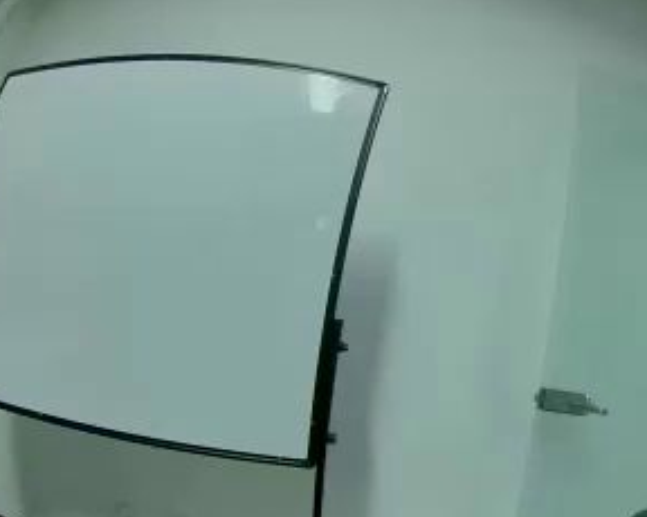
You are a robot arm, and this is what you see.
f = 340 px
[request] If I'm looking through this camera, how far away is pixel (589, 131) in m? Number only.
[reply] 1.096
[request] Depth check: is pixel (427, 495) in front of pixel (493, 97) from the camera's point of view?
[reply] Yes.
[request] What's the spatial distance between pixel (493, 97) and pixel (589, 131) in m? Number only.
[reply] 0.402
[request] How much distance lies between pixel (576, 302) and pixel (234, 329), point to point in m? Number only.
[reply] 1.022
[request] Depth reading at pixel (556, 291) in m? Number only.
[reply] 1.001
